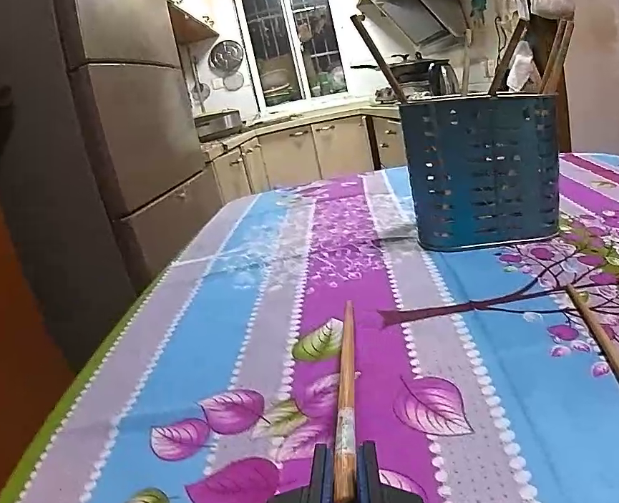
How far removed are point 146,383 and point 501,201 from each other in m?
0.34

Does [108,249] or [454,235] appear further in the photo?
[108,249]

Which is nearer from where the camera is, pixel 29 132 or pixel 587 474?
pixel 587 474

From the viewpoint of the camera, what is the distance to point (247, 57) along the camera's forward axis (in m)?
3.41

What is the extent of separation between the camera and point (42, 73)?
0.78m

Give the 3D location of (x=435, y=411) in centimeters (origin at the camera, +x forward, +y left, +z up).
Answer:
(21.2, -6.6, -8.2)

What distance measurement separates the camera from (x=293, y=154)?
321.8 centimetres

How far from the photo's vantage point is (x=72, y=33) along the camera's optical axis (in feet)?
2.47

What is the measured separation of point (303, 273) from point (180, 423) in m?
0.21

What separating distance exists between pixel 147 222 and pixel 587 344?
906 mm

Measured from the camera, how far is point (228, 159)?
2046mm

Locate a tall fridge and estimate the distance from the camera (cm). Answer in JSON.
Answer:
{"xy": [114, 103], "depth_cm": 87.6}

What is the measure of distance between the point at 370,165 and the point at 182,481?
3.15m

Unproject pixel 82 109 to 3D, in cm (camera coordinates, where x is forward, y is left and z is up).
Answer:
(81.2, 47.4, 31.9)

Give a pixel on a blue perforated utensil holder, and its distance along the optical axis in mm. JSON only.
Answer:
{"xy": [486, 174], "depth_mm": 373}

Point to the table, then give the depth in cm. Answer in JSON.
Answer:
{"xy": [228, 297], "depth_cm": 41.3}

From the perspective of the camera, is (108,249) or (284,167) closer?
(108,249)

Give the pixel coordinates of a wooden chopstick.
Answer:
(344, 382)

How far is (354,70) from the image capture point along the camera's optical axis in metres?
3.48

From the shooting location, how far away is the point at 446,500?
6.22 inches

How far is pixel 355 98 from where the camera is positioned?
11.522ft
